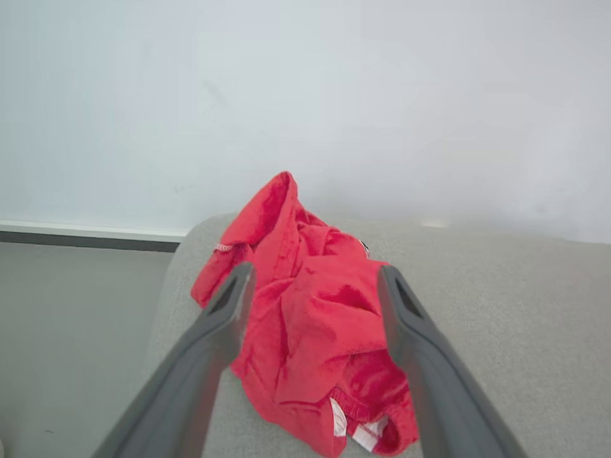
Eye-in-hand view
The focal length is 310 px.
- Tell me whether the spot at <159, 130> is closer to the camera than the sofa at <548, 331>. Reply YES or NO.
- NO
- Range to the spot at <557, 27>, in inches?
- 18.8 inches
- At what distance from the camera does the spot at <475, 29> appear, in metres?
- 0.488 metres
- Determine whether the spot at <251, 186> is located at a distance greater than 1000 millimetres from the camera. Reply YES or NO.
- NO
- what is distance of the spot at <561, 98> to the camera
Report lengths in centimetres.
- 54.9 centimetres
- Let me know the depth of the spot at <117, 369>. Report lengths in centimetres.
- 60.5 centimetres
